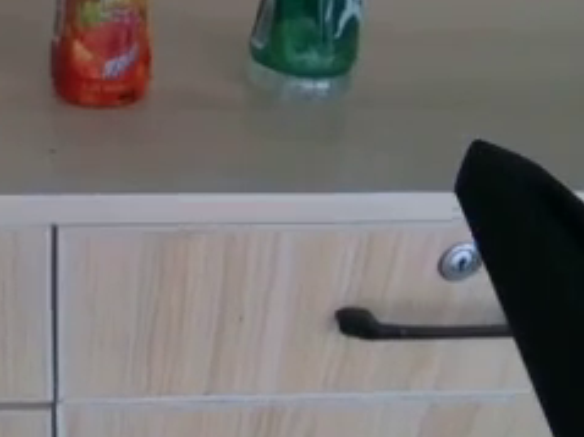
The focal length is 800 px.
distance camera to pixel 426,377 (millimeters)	495
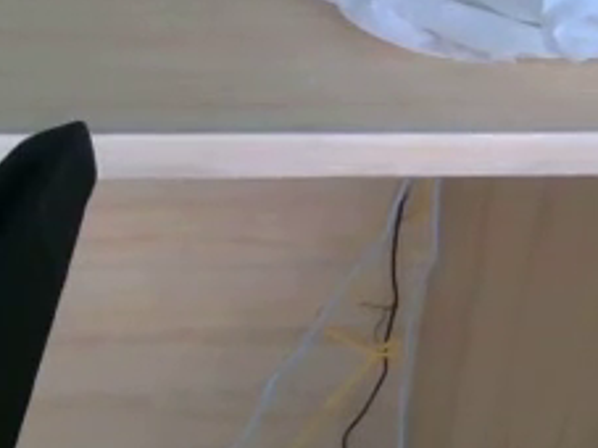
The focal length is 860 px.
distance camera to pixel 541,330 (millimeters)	607
